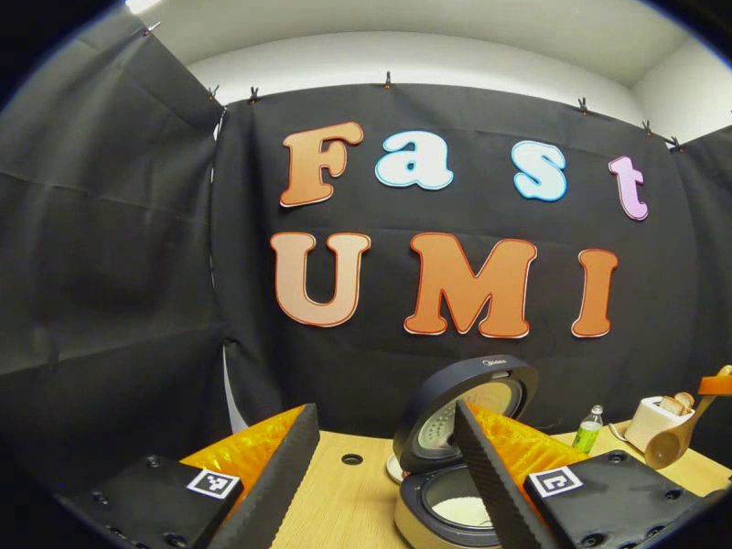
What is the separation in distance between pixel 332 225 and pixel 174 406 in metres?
0.831

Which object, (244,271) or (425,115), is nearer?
(425,115)

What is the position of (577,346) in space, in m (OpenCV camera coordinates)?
(0.668, 0.254, 0.721)

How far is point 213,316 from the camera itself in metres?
0.973

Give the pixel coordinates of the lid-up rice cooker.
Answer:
(448, 515)

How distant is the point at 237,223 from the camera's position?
100.1 cm

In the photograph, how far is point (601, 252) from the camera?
2.348ft

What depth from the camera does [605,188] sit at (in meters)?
0.719

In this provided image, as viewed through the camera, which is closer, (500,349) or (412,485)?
(412,485)

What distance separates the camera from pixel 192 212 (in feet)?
2.932

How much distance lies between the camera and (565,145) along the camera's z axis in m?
0.752

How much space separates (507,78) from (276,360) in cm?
155.9

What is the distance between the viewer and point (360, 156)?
2.921 ft

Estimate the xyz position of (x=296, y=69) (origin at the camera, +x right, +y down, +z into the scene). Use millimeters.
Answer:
(-316, -1022, 951)

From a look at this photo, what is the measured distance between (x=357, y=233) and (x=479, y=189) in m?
0.406

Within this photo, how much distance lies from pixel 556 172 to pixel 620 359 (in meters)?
0.759

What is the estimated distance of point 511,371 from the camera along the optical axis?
34.6 cm

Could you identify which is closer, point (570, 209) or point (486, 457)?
point (486, 457)
